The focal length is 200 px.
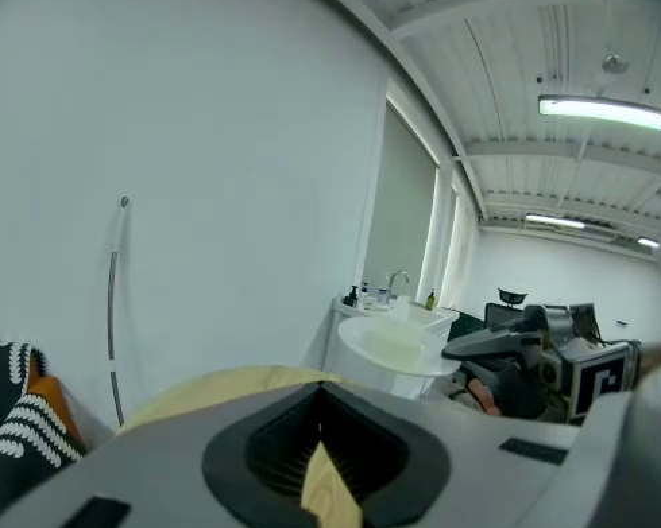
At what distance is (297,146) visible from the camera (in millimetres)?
862

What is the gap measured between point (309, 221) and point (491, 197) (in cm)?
406.7

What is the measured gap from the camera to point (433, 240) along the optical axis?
241.2 cm

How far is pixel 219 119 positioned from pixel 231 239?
45.7 centimetres

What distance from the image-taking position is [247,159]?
2.359ft

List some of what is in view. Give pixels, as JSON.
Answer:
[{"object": "plate", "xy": [395, 342]}]

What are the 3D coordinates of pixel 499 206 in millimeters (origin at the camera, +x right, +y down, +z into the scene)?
(3486, -1253, 3529)

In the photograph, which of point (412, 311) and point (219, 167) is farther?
point (412, 311)

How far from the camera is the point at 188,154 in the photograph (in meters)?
0.568

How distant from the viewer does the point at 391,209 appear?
5.361ft

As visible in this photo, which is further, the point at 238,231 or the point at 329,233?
the point at 329,233

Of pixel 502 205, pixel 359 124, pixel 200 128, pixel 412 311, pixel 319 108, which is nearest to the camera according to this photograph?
pixel 200 128

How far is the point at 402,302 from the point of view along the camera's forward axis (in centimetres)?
156.0

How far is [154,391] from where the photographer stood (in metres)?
0.533

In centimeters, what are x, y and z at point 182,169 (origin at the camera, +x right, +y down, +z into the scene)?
(-48.7, -33.1, 56.5)

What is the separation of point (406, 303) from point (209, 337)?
1451 mm

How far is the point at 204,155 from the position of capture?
60.7 cm

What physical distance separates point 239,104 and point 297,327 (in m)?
1.035
